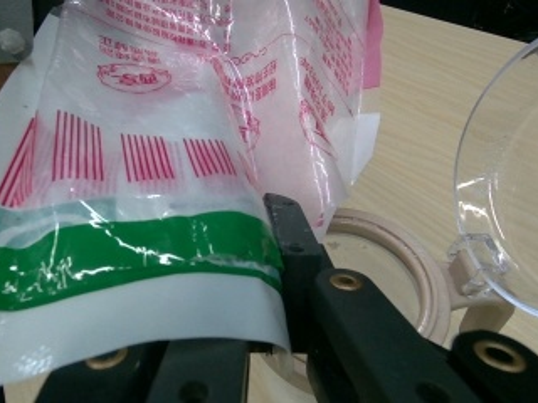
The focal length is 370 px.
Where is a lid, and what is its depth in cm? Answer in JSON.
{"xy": [520, 162], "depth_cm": 13.0}
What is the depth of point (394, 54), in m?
0.438
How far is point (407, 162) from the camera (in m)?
0.312
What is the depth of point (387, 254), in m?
0.157
